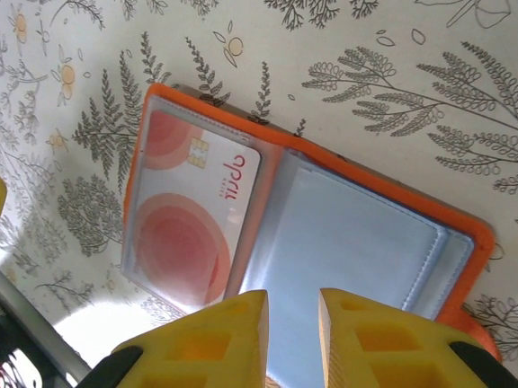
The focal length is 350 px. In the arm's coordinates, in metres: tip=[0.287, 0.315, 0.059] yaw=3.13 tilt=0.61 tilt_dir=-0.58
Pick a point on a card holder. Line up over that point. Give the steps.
Card holder: pixel (327, 224)
Spot straight below the gripper: (346, 259)
Offset right in the picture: about -0.007 m
Offset up in the picture: about 0.012 m
Picture right, in the arm's axes = (cos(yaw), sin(yaw)) = (cos(3.13), sin(3.13)) = (-1.000, 0.012)
Picture up, in the arm's axes = (-sin(yaw), cos(yaw)) = (-0.012, -1.000)
Move = offset right * picture right + offset up * picture up = -0.007 * (-1.000, 0.012) + 0.012 * (-0.012, -1.000) = (0.007, -0.012) m
Goal = tip + move = (0.287, 0.315) + (0.007, -0.012) = (0.294, 0.303) m
Distance to move = sqrt(0.007^2 + (-0.012)^2) = 0.014 m
Lined up before the move (within 0.02 m)? 0.014 < 0.02, so yes
